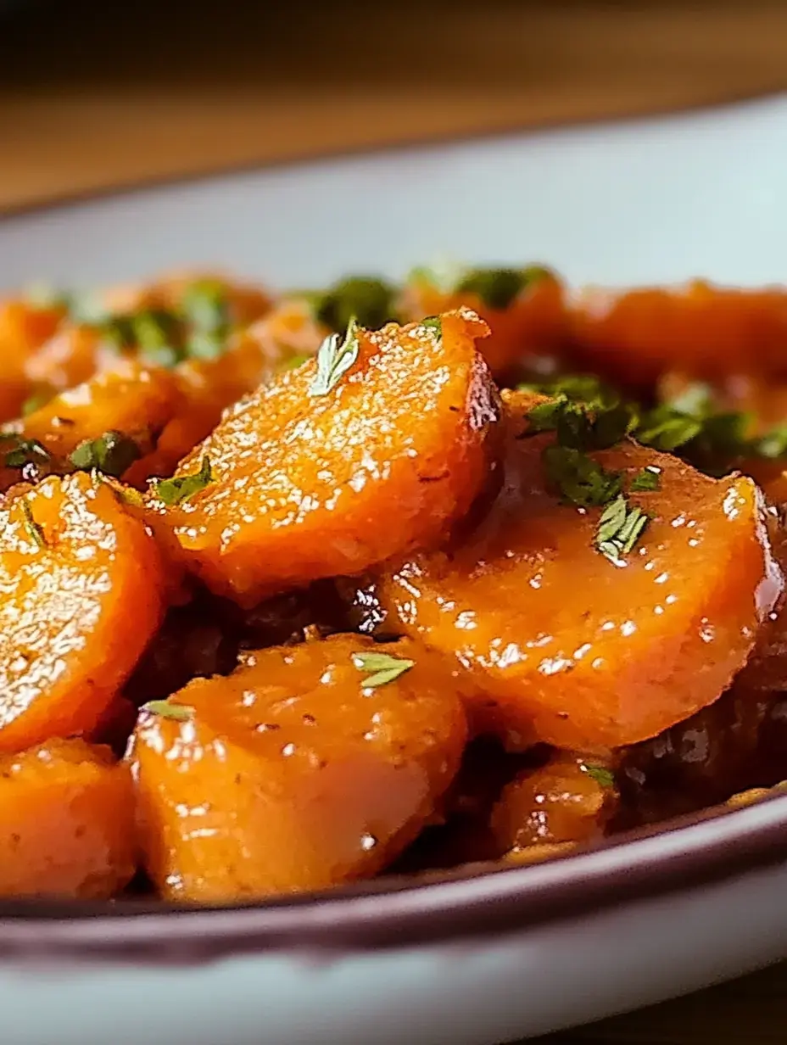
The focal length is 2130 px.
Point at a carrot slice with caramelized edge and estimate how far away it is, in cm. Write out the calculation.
Position in the image: (594, 603)
Endpoints: (405, 628), (778, 572)
Apparent span = sqrt((778 - 405)^2 + (628 - 572)^2) = 377 px
Real span ≈ 3.5 cm
Depth = focal length * real span / apparent span = 2130 * 3.5 / 377 = 19.8 cm
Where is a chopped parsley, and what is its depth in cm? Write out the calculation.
Position in the image: (355, 303)
Endpoints: (313, 309), (394, 298)
Apparent span = sqrt((394 - 313)^2 + (309 - 298)^2) = 82 px
Real span ≈ 1.1 cm
Depth = focal length * real span / apparent span = 2130 * 1.1 / 82 = 28.6 cm
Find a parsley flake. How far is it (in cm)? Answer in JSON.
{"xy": [334, 360], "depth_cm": 21.4}
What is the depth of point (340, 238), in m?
0.363
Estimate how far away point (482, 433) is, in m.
0.204
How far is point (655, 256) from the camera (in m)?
0.351
